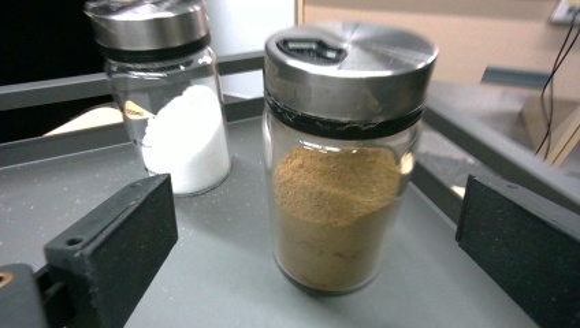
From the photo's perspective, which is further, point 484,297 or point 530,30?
point 530,30

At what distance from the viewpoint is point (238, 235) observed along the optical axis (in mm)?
201

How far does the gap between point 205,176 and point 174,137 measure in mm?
40

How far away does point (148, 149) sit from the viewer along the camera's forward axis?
7.91 inches

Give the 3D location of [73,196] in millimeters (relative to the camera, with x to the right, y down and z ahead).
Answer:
(-168, 25, 230)

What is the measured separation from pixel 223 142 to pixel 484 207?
17.6 centimetres

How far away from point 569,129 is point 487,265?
1733 mm

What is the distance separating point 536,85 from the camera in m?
1.293

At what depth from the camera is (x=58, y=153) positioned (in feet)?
0.878

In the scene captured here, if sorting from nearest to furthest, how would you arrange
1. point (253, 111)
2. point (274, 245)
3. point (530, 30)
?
point (274, 245), point (253, 111), point (530, 30)

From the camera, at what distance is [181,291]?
0.171 m

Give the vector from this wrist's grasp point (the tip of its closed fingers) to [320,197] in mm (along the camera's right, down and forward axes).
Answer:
(5, 8, 20)

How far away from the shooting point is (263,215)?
216 millimetres

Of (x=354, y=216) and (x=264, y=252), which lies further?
(x=264, y=252)

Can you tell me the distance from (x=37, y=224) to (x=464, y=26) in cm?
155.9

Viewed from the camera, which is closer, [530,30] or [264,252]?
[264,252]

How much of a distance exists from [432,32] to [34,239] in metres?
1.538

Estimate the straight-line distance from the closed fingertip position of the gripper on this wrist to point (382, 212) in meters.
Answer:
0.050

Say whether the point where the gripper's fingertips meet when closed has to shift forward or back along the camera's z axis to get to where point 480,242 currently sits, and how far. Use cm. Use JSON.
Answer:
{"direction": "back", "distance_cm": 2.7}

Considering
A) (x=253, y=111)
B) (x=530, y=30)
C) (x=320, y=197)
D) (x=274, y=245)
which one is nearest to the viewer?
(x=320, y=197)

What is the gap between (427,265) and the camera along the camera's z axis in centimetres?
18.5

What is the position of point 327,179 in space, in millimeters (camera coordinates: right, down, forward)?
(16, 7, 127)

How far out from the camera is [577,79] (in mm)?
1226

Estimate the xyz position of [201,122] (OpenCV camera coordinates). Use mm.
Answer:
(-57, -27, 195)

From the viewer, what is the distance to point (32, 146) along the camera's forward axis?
0.259 metres

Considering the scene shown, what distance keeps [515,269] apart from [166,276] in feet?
0.562

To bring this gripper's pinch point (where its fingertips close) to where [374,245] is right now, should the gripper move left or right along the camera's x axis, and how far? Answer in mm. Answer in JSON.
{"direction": "right", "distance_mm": 36}
